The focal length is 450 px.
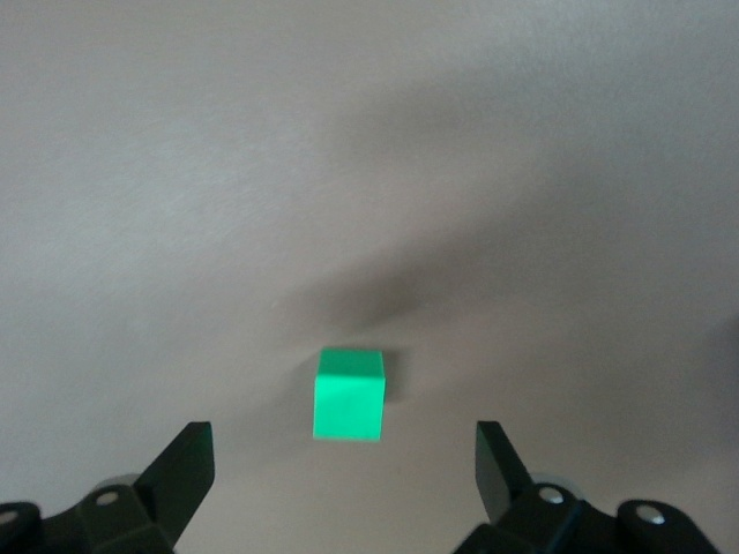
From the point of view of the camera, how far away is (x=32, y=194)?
23.2cm

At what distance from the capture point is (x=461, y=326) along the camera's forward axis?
0.839 ft

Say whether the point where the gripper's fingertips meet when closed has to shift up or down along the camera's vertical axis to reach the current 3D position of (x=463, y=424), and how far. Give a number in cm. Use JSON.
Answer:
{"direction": "down", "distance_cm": 2.4}

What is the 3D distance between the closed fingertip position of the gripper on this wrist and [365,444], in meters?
0.117

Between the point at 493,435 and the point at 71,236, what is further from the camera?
the point at 71,236

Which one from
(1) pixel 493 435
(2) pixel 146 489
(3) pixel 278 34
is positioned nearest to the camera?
(2) pixel 146 489

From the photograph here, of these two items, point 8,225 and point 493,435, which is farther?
point 8,225

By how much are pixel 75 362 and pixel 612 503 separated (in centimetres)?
34.4

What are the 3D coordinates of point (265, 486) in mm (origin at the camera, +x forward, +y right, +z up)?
(281, -68, -129)

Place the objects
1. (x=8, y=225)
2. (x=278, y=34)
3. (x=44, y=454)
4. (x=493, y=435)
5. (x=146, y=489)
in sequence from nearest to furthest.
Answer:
(x=146, y=489), (x=493, y=435), (x=278, y=34), (x=8, y=225), (x=44, y=454)

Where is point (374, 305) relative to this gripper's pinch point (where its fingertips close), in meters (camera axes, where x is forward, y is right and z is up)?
(0.087, 0.011, 0.049)

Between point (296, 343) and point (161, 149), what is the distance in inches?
4.92

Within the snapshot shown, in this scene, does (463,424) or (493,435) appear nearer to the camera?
(493,435)

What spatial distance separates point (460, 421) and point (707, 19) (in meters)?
0.246

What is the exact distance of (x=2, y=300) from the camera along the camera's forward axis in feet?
0.810

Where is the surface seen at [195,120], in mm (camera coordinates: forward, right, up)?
(225, -90, 82)

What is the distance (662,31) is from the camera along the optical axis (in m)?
0.218

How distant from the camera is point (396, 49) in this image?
0.218m

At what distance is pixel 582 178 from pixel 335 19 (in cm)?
14.9

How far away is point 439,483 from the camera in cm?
28.2

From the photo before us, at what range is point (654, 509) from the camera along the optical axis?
0.313 feet

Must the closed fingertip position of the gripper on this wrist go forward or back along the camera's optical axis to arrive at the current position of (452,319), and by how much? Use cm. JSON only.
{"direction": "forward", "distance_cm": 9.0}

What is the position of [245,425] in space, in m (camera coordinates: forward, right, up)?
(0.269, -0.077, -0.087)

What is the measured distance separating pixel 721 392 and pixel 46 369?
0.402 meters

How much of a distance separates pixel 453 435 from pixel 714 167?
0.207 m

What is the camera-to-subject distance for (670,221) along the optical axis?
0.242 meters

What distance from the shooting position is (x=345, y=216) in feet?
0.783
